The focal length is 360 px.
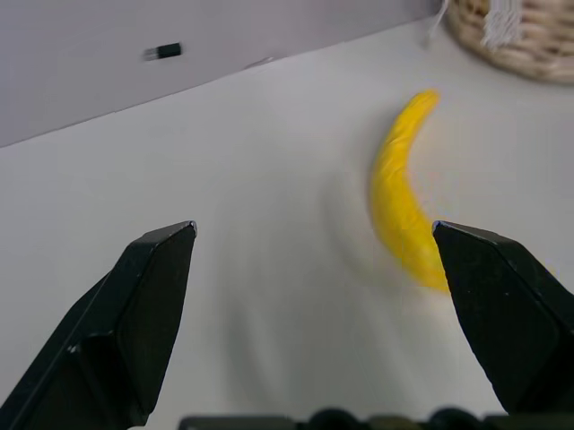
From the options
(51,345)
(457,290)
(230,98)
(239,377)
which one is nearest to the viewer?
(51,345)

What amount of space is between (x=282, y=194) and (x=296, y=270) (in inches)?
2.12

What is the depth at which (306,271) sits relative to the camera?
7.76 inches

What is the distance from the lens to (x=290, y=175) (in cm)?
23.5

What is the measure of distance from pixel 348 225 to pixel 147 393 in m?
0.159

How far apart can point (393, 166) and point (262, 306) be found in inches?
4.14

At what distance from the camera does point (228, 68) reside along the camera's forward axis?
0.315 m

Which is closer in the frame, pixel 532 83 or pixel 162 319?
pixel 162 319

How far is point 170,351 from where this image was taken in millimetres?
81

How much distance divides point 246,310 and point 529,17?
27.7 cm

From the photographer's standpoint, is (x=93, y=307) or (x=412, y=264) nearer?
(x=93, y=307)

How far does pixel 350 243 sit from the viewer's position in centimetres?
20.4

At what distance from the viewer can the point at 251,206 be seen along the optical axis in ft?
0.737

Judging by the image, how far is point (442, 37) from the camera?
30.5 centimetres

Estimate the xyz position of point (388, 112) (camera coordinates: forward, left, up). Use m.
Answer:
(0.258, -0.075, 0.076)

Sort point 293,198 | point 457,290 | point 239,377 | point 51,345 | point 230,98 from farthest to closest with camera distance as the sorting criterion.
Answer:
point 230,98 → point 293,198 → point 239,377 → point 457,290 → point 51,345

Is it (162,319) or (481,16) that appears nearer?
(162,319)

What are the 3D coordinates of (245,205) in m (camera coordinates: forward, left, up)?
(0.226, 0.026, 0.007)

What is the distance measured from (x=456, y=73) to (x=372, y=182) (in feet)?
0.476

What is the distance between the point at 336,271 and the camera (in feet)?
0.640

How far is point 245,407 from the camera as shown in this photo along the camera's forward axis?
161 millimetres

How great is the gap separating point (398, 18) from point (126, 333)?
361 millimetres

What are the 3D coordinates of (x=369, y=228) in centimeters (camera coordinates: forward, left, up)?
(20.8, -4.9, -0.7)
